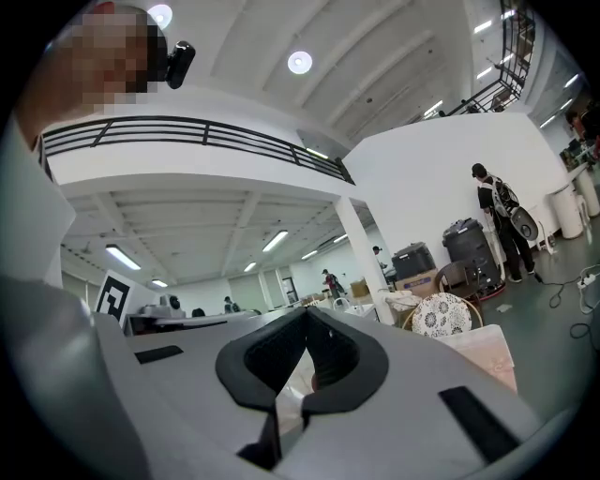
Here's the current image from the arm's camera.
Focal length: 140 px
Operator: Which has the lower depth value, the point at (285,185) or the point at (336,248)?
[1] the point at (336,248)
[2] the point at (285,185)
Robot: [2]
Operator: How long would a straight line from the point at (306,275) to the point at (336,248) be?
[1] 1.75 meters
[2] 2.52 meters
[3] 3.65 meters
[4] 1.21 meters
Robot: [1]
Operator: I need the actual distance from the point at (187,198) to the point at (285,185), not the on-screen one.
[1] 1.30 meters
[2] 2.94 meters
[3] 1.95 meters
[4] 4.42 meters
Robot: [1]
